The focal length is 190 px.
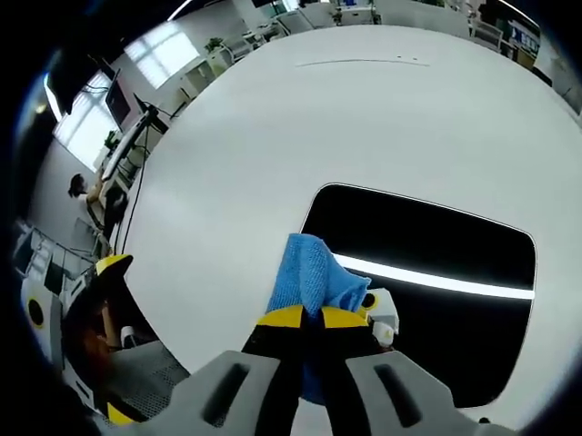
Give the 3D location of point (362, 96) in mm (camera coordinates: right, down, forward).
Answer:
(95, -190, 236)

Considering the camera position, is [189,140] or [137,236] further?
[189,140]

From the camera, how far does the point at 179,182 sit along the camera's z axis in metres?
0.291

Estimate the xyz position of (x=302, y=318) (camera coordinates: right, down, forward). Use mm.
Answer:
(1, 52, 93)

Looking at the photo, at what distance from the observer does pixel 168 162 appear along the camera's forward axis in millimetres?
357

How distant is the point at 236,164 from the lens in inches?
9.77

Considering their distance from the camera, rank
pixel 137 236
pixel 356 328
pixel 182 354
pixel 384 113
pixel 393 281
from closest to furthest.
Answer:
pixel 356 328 → pixel 393 281 → pixel 182 354 → pixel 384 113 → pixel 137 236

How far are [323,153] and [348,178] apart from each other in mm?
49

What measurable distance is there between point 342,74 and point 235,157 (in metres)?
0.267

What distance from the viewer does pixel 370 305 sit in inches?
4.46

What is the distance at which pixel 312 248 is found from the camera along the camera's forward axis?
4.71 inches

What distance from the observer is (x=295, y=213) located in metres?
0.184

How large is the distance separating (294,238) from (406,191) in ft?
0.366

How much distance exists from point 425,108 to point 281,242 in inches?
10.36

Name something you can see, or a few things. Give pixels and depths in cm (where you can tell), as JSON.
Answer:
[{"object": "soft blue cleaning cloth", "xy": [310, 277], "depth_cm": 11.1}, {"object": "dark flat rectangular mirror", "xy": [427, 272]}]

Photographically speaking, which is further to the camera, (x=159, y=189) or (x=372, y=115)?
(x=159, y=189)

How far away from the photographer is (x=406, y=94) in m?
0.213

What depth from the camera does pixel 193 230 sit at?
22.4 cm
